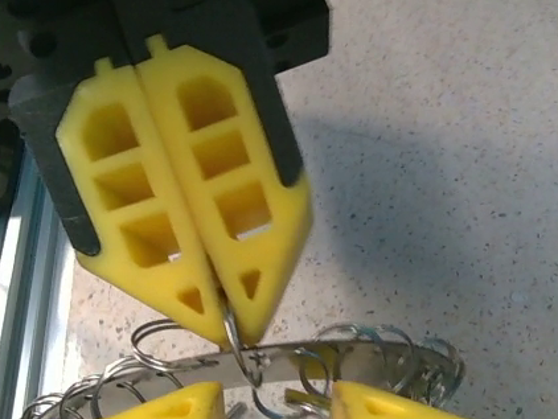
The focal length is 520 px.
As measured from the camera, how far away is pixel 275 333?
0.311 m

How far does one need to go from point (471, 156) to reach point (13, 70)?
0.347m

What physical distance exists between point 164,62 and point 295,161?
3.3cm

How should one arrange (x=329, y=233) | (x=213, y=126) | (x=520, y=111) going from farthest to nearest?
1. (x=520, y=111)
2. (x=329, y=233)
3. (x=213, y=126)

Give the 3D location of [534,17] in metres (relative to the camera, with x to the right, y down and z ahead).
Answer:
(0.249, -0.187, 0.508)

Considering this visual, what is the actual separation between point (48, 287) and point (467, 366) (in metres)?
0.263

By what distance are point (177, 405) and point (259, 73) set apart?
6.4 cm

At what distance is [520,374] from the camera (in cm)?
29.7

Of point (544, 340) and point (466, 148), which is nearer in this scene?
point (544, 340)

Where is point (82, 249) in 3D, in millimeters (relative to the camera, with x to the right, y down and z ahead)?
(-40, 8, 105)

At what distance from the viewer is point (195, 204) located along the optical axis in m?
0.106

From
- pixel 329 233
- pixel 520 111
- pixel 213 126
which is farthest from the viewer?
pixel 520 111

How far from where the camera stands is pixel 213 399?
0.082 metres

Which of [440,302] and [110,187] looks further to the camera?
[440,302]

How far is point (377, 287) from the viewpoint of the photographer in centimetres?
33.0

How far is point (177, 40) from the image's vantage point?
10.3 centimetres

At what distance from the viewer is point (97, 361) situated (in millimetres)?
299

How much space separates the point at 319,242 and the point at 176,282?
0.249m

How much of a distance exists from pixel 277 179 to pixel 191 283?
0.028 m

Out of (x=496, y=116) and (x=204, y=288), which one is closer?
(x=204, y=288)

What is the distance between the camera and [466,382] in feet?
0.966

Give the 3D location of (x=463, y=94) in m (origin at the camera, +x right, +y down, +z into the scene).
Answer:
(0.156, -0.097, 0.440)

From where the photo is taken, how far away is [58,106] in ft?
0.340
